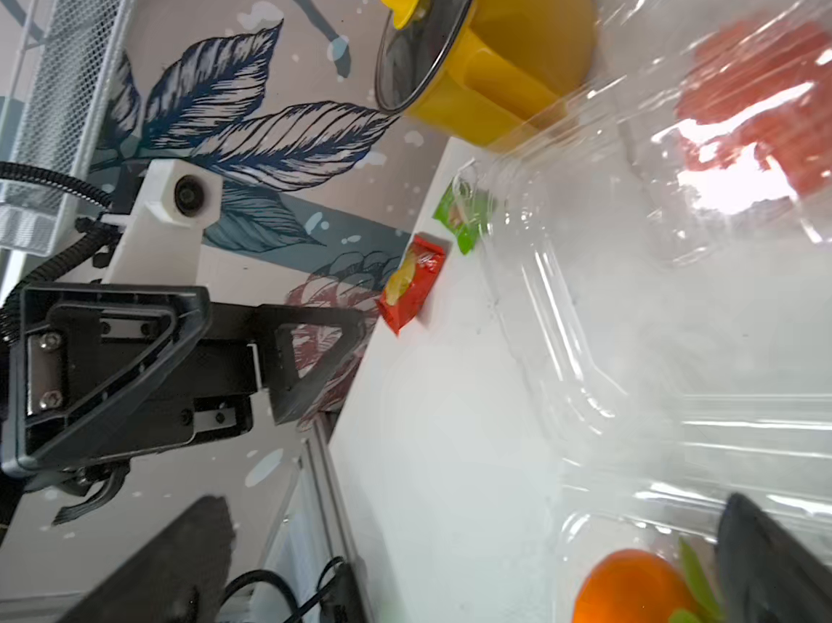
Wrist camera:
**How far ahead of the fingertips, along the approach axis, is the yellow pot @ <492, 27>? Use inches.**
11.3 inches

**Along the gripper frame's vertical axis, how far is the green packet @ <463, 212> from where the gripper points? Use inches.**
4.0 inches down

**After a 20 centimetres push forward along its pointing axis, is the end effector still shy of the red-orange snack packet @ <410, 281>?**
yes

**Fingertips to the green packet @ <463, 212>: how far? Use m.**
0.391 metres

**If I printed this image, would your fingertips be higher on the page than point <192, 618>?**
yes

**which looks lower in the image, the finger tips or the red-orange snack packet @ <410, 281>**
the finger tips

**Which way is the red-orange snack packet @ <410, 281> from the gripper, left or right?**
left

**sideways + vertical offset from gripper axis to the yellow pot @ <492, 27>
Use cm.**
1.1 centimetres right, then 6.2 centimetres up

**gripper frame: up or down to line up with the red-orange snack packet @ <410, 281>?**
down

